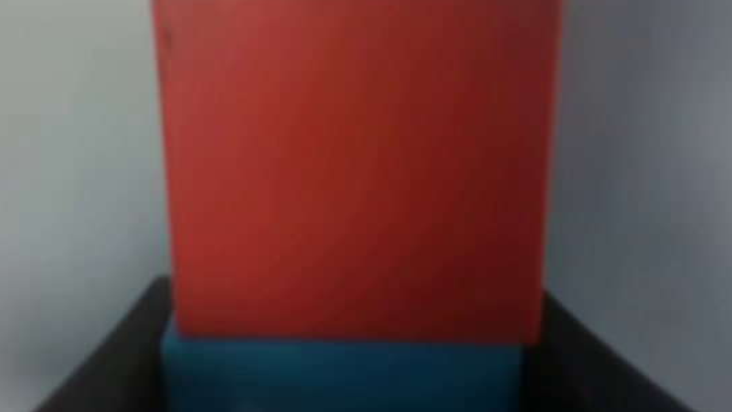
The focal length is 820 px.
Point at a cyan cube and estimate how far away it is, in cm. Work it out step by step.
Location: (342, 384)
Edges: (163, 375), (520, 375)
Size in pixels = 520 - 163 = 357 px
True size ≈ 4.7 cm
Depth = focal length × true size / size in pixels = 820 × 4.7 / 357 = 10.8 cm
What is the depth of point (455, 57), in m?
0.096
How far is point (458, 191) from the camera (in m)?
0.101
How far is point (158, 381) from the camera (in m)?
0.112
